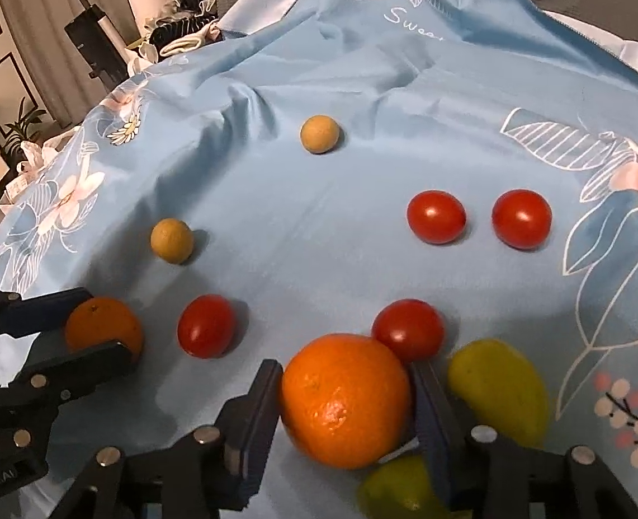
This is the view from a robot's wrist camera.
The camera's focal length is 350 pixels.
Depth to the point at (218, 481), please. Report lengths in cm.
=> 6.5
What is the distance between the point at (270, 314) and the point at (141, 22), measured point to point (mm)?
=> 1211
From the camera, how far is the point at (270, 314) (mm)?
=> 159
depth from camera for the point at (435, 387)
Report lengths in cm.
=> 9.2
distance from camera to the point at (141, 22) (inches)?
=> 32.6
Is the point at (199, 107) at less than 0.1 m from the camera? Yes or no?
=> No.
